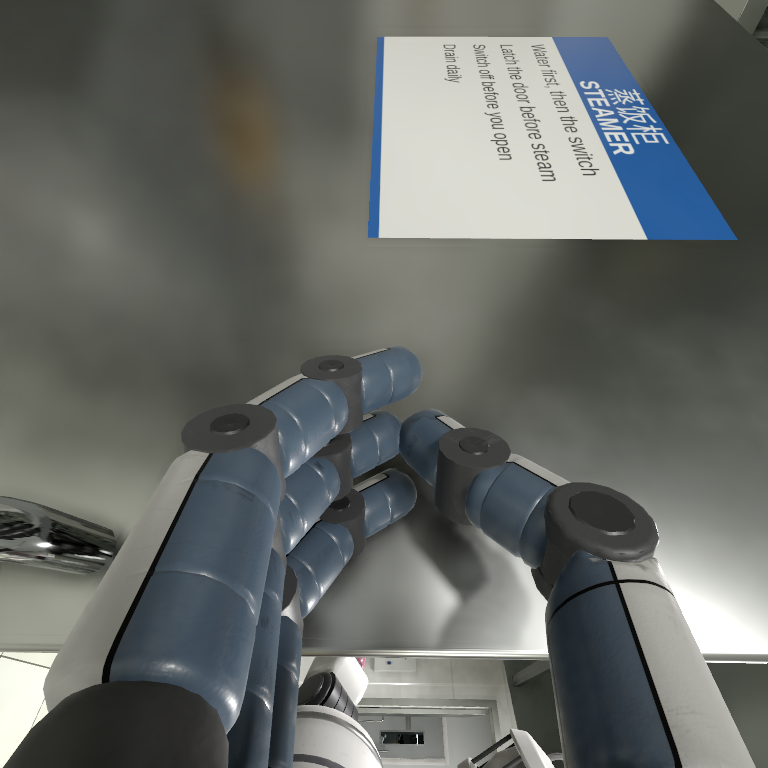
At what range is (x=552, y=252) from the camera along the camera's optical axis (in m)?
0.216

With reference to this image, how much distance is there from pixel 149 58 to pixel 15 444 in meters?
0.344

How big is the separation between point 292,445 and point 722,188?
0.303 meters

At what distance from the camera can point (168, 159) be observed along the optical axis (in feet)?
0.856

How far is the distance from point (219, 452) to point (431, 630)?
98 millimetres

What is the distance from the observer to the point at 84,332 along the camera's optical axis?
18.9cm

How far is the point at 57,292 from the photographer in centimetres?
20.2

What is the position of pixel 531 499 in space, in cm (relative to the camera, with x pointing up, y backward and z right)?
(-2.6, -9.3, 3.4)

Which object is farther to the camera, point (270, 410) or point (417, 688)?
point (417, 688)

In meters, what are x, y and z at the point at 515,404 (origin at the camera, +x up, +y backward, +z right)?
(-0.009, -0.169, 0.055)

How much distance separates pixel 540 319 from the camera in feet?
0.632

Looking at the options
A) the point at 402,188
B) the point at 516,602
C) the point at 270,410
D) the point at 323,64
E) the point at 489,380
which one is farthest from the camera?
the point at 323,64

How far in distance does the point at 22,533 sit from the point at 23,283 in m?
0.159

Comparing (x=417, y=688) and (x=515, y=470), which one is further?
(x=417, y=688)

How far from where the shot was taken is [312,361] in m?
0.108

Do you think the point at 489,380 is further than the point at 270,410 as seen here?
Yes

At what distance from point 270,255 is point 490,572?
18.1 cm

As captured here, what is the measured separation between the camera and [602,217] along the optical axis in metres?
0.230

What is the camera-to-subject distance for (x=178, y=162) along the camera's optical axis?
0.851ft

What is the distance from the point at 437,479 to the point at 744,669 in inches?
86.28

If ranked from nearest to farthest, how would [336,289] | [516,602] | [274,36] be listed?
[516,602]
[336,289]
[274,36]

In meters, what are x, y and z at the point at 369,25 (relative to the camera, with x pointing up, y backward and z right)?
(0.325, -0.369, -0.013)

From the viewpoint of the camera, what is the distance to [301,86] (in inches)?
12.22
